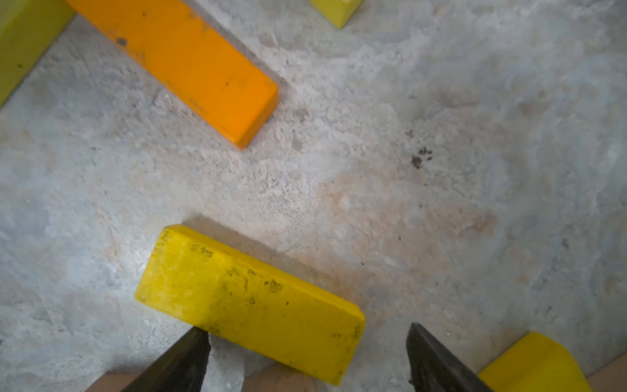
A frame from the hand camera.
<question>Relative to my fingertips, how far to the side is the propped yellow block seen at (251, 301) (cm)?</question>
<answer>2.1 centimeters left.</answer>
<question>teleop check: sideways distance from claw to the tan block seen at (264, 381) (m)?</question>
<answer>0.017 meters left.</answer>
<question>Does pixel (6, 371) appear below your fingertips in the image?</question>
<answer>Yes.</answer>
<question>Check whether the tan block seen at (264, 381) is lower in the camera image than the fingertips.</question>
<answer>Yes.</answer>
